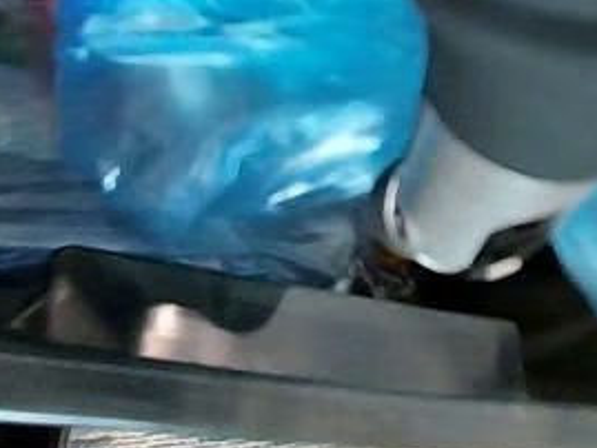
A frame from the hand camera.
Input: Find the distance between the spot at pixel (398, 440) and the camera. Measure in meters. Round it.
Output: 0.13 m
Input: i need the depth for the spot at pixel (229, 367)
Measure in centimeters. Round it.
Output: 10 cm
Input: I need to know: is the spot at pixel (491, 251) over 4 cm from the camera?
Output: Yes
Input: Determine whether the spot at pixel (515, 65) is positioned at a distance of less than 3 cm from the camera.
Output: No
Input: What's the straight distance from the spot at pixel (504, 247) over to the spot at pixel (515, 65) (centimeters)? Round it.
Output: 5 cm
